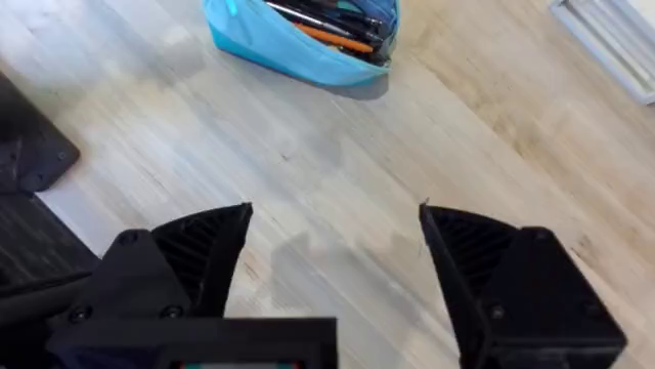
Prompt: Let me know the depth of the spot at column 329, row 89. Give it in inches.
Response: 18.8 in

Prompt: I'm trying to tell which is farther from the camera, the spot at column 32, row 262 or the spot at column 3, row 138.
Response: The spot at column 32, row 262

Prompt: Q: distance between the spot at column 323, row 38 and the spot at column 329, row 89, in inches?
Response: 2.5 in

